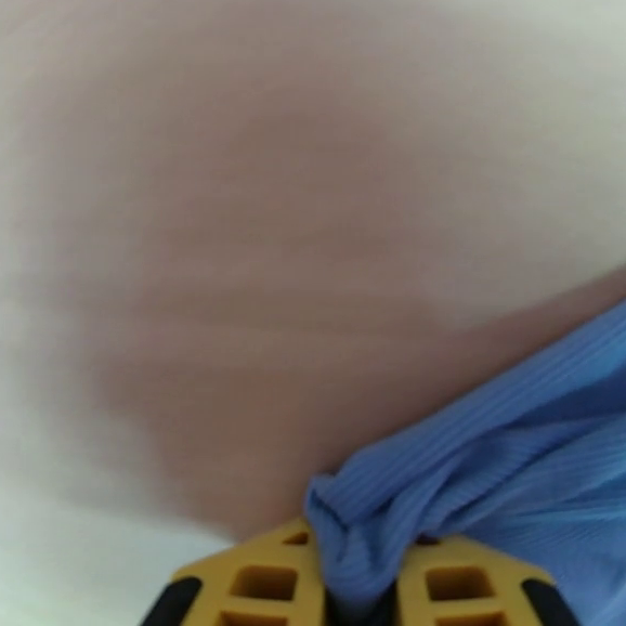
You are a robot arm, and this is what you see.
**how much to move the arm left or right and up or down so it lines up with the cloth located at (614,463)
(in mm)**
51 millimeters to the right, 20 millimeters up

